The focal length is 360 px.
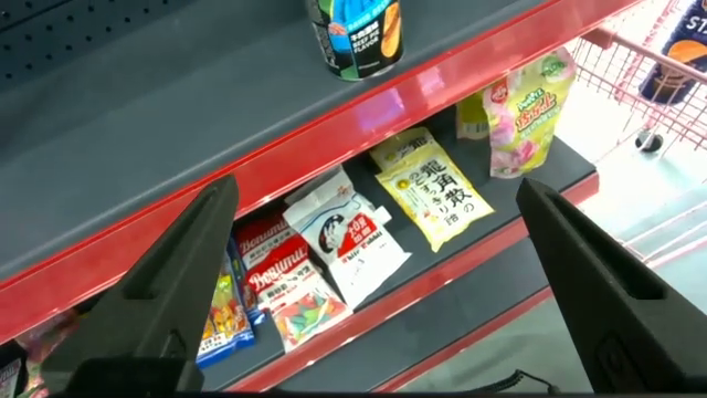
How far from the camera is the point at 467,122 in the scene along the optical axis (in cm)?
71.4

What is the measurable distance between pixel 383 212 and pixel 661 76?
1.613ft

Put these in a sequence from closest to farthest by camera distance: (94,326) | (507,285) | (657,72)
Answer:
(94,326) < (657,72) < (507,285)

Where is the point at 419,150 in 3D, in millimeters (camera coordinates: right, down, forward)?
(131, -113, 730)

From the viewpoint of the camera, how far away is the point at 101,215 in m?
0.263

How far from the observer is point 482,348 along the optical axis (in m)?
1.003

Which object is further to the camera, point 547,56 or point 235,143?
point 547,56

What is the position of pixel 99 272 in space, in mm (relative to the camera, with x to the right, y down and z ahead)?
(-187, 48, 267)

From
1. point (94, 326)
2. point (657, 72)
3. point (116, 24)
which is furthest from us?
point (657, 72)

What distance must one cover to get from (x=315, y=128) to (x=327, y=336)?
0.434m

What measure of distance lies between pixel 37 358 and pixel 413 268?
0.727 meters

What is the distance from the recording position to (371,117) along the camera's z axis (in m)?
0.278

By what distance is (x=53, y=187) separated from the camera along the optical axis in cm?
30.1

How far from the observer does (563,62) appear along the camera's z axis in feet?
1.907

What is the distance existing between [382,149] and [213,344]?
0.483 metres

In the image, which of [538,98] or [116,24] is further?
[538,98]

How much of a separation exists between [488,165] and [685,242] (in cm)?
77.7

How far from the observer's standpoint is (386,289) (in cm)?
61.9

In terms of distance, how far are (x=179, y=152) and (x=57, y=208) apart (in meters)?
0.104

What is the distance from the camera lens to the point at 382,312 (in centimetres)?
62.2

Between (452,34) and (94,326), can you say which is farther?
(452,34)

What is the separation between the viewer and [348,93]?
10.66 inches

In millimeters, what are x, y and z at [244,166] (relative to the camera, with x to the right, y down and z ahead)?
(-80, -30, 266)
